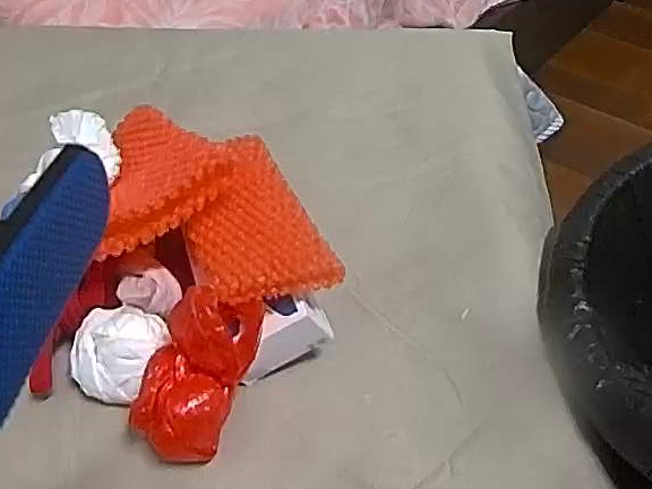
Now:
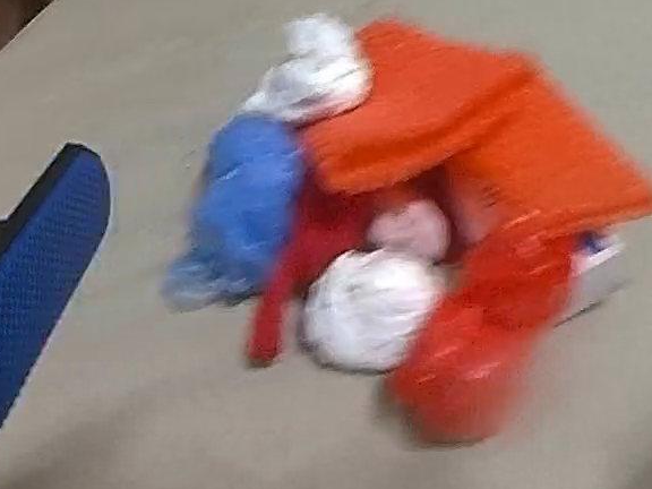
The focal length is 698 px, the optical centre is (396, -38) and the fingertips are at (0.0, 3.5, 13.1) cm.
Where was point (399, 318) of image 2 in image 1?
[133, 362]
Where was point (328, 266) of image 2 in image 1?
[84, 318]
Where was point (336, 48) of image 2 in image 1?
[91, 138]
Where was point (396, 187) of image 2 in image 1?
[131, 256]
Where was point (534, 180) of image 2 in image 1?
[231, 254]
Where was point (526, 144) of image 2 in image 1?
[234, 222]
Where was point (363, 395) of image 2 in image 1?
[118, 422]
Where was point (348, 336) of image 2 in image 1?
[98, 375]
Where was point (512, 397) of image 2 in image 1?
[221, 430]
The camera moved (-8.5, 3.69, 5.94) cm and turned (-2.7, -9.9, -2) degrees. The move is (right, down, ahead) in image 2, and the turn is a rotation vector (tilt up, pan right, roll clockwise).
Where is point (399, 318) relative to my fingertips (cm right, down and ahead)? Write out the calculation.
Same point in image 1: (133, 362)
Lens distortion: too large to triangulate
Depth: about 24.8 cm
Right of the camera: about 0.1 cm
Down from the camera: about 13.9 cm
From the fingertips = (right, down, depth) - fingertips = (0.1, 13.9, 24.8) - (0.0, 3.5, 13.1) = (0.1, 10.4, 11.7) cm
Between the fingers? no
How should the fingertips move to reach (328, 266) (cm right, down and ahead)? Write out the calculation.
Same point in image 1: (84, 318)
Lens distortion: too large to triangulate
Depth: about 27.4 cm
Right of the camera: about -2.9 cm
Down from the camera: about 12.8 cm
From the fingertips = (right, down, depth) - fingertips = (-2.9, 12.8, 27.4) - (0.0, 3.5, 13.1) = (-2.9, 9.3, 14.3) cm
Between the fingers? no
